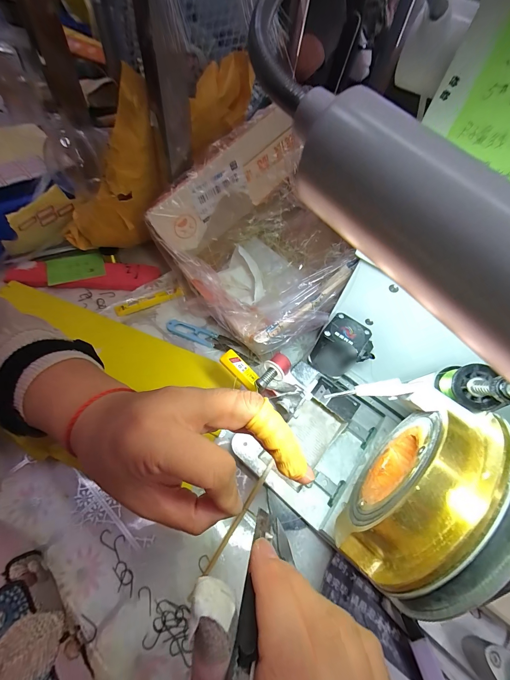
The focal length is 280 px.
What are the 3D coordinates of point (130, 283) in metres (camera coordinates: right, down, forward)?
(-0.184, -0.084, 0.416)

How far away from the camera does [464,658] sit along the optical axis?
227 millimetres

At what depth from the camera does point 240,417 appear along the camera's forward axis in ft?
0.476

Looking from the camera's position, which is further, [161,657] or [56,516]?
[56,516]

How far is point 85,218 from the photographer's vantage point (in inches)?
15.55

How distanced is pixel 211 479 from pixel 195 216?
311 mm

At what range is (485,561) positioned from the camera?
117 mm

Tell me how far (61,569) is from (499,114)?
16.72 inches

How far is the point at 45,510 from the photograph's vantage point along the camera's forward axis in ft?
0.860

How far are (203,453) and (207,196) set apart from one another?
1.003ft

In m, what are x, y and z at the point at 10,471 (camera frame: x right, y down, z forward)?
(-0.238, 0.129, 0.275)

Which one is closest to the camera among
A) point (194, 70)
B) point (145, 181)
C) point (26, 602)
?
point (26, 602)

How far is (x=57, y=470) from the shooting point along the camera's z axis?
0.914 feet

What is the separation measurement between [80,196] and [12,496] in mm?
402

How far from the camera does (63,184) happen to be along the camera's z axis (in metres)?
0.404

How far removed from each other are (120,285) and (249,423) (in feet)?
1.169

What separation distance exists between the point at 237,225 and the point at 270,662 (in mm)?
396

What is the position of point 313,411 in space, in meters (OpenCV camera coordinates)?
(0.068, 0.082, 0.323)

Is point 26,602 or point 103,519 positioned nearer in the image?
point 26,602

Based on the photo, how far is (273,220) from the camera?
384 mm

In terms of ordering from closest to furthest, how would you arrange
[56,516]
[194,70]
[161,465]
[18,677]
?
[161,465] < [18,677] < [56,516] < [194,70]

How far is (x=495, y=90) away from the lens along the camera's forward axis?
5.04 inches
